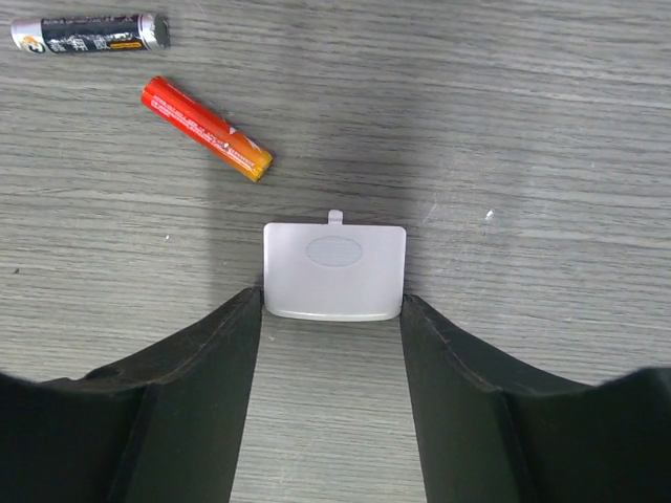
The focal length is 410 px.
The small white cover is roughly 48mm across.
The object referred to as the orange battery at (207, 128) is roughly 43mm long.
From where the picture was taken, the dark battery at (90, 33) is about 117mm away.
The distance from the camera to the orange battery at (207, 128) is 124mm.
